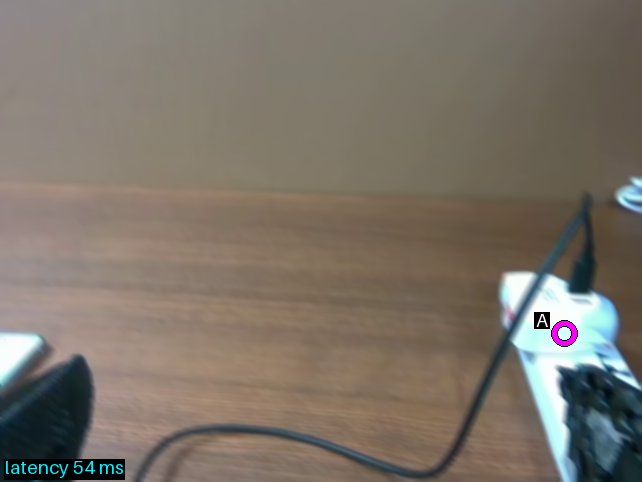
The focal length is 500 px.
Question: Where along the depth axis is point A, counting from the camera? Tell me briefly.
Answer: Roughly 33 centimetres from the viewpoint.

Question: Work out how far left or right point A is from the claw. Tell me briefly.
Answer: From here, 15 centimetres right.

